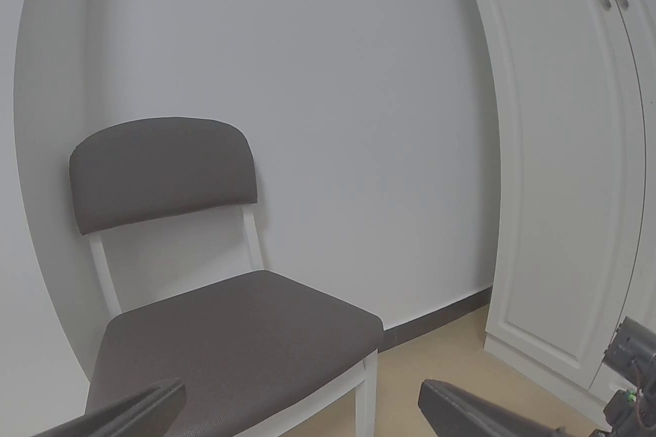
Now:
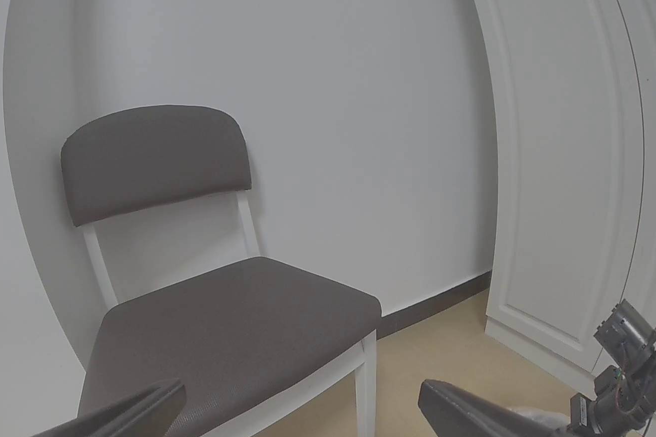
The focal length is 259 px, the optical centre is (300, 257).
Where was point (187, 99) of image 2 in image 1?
[195, 112]
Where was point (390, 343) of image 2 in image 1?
[390, 357]
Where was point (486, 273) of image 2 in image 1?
[487, 289]
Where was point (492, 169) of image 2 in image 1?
[495, 186]
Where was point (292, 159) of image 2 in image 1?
[298, 174]
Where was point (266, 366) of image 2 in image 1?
[270, 383]
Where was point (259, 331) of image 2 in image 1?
[263, 348]
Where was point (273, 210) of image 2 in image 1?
[278, 224]
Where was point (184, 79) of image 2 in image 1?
[194, 91]
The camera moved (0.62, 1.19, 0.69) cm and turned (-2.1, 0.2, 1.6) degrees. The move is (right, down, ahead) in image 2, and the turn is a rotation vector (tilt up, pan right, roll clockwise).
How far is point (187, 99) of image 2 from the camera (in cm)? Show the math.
In image 1: (195, 112)
Lens distortion: too large to triangulate
Depth by eye: about 52.0 cm
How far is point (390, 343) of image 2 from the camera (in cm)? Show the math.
In image 1: (390, 357)
Lens distortion: small
Without the rotation = (390, 357) rotated by (2.1, -0.2, -1.6) degrees = (390, 344)
Shift in y = 344 - 343 = 1 px, too small to triangulate
Depth by eye: about 88.2 cm
